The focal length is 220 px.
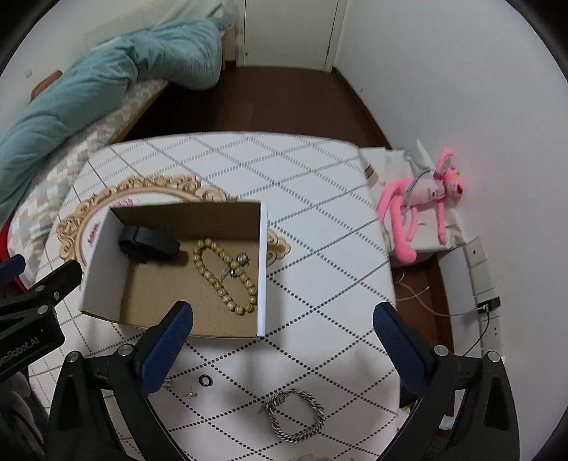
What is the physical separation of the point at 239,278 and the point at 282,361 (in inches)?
3.84

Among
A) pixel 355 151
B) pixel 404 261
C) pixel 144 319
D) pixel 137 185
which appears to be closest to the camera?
pixel 144 319

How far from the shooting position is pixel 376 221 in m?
0.284

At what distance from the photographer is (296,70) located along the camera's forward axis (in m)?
1.595

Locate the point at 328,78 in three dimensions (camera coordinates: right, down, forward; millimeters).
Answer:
(417, -1477, 1555)

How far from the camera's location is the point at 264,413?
16.8 cm

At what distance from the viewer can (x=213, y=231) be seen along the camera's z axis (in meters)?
0.232

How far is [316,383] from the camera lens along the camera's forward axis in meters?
0.187

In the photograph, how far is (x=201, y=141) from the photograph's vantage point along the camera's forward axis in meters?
0.334

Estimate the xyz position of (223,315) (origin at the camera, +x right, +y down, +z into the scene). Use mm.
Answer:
(-61, 77, 210)

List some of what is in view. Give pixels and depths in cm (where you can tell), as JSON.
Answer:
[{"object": "wooden bead bracelet", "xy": [224, 280]}, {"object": "pink plush toy", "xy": [425, 191], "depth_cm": 57.9}, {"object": "black band", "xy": [149, 245]}, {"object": "thick silver chain bracelet", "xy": [296, 420]}, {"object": "open cardboard box", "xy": [103, 255], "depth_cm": 17.1}]

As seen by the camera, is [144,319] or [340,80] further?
[340,80]

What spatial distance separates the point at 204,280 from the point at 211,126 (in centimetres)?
109.3

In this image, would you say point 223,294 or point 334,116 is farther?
point 334,116

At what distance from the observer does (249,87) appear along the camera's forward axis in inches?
51.49

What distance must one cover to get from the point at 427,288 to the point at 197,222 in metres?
0.832

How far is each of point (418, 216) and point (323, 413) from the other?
0.664 meters

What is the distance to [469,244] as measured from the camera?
511mm
